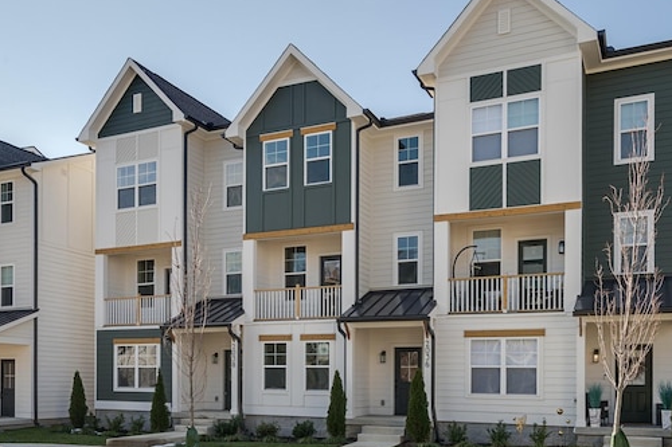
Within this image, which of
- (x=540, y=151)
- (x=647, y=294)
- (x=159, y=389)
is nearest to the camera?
(x=647, y=294)

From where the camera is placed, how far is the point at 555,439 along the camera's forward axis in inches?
752

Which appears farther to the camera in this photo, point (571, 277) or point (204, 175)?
point (204, 175)

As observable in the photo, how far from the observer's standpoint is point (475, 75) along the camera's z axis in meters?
21.1

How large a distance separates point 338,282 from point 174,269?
5401 millimetres

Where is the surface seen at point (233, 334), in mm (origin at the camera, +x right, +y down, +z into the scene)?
(-3089, 3348, 23322)

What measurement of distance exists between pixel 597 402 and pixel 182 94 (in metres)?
17.5

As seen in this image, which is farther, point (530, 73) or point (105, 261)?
point (105, 261)

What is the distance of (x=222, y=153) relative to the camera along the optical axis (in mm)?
26526

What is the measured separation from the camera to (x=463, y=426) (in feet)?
66.2

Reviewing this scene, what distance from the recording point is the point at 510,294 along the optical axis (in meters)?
20.4

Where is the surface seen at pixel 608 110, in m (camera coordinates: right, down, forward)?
(7.08, -2.94, 20.47)

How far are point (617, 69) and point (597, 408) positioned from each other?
867cm

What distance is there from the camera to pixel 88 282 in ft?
98.4

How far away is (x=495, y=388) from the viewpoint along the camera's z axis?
2016 cm

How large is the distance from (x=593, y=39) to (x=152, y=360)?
16526mm

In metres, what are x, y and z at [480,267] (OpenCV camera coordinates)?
(4.06, 1.25, 22.09)

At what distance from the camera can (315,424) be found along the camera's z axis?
73.3 feet

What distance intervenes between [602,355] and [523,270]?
5746 millimetres

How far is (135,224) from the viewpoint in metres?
26.1

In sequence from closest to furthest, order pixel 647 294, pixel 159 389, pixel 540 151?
1. pixel 647 294
2. pixel 540 151
3. pixel 159 389

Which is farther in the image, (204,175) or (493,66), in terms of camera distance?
(204,175)

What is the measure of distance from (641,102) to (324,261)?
10.2 meters
